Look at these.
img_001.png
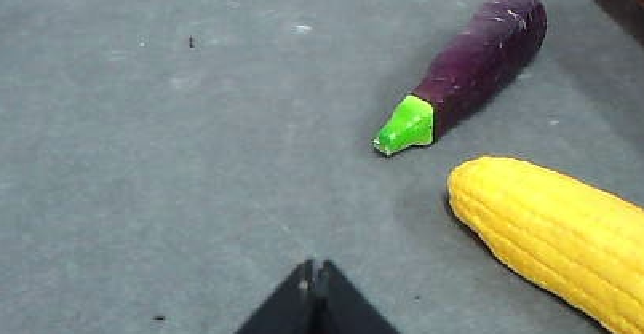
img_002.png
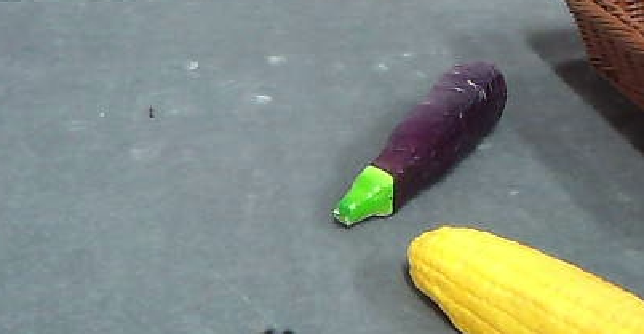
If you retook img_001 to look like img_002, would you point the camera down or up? up
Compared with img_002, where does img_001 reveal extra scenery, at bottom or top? bottom
